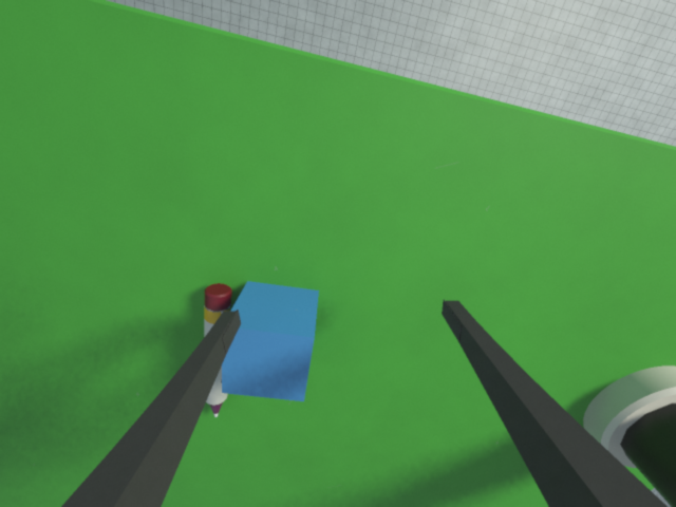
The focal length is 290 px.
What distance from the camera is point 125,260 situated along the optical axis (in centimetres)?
17.3

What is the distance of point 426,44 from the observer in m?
0.861

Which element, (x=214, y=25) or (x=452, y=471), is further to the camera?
(x=214, y=25)

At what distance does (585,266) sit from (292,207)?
0.183 m

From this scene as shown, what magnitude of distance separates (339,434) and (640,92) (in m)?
1.351

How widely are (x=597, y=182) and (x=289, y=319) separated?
0.600 ft

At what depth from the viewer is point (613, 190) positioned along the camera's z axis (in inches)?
6.30

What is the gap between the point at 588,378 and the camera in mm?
216

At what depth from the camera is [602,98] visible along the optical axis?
3.032 feet

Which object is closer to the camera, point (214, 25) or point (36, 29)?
point (36, 29)

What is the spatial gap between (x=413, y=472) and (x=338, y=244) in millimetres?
232

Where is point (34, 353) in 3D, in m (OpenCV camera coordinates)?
(-0.211, 0.069, 0.200)

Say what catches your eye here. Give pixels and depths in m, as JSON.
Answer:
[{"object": "marker", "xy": [212, 310], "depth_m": 0.170}, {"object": "block", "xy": [271, 342], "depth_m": 0.143}]

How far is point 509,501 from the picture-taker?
0.280m

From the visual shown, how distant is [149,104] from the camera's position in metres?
0.140

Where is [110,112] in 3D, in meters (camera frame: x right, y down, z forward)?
(-0.112, -0.069, 0.142)

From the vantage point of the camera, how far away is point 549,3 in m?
0.826

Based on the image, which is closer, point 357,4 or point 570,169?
point 570,169
